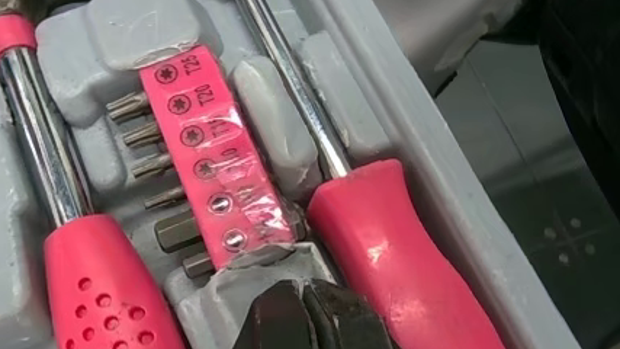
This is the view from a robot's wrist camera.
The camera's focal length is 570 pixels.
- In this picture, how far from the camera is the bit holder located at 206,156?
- ~10.9 cm
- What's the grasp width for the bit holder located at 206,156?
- ~1.5 cm
